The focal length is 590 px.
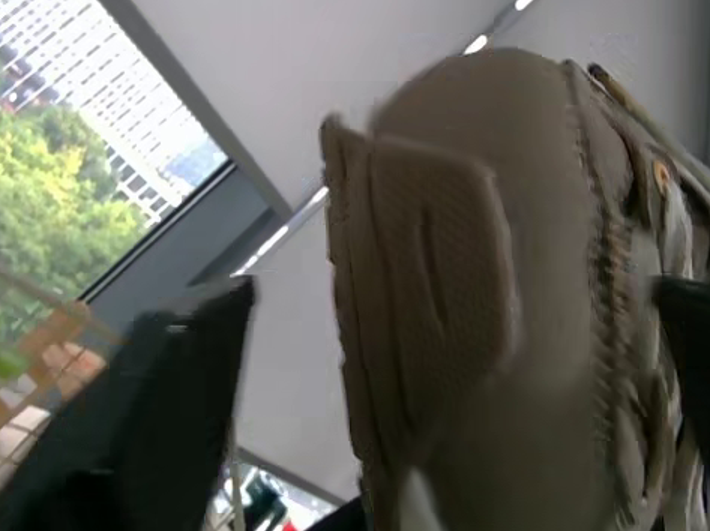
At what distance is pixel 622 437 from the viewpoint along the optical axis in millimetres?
98

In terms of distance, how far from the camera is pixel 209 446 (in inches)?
3.45

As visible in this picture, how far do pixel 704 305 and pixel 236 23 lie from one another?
3.029ft

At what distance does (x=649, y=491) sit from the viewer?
10.4 cm

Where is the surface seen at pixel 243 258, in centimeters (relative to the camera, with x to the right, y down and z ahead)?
(-20.4, -1.3, 112.1)

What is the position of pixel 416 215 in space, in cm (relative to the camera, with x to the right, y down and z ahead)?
(1.0, -0.8, 8.9)

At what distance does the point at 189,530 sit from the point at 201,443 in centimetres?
1.1

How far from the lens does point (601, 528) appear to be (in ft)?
0.322

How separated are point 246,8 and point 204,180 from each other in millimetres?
355

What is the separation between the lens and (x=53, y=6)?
101.4 centimetres

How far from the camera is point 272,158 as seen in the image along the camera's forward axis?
3.403ft

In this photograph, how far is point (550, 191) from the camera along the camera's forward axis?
0.302 ft

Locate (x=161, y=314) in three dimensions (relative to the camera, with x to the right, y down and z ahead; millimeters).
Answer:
(-26, 7, 82)

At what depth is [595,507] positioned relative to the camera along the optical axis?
0.096 metres

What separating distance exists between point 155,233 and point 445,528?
1.114 m

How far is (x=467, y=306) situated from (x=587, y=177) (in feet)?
0.114

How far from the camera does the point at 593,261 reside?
0.096 metres
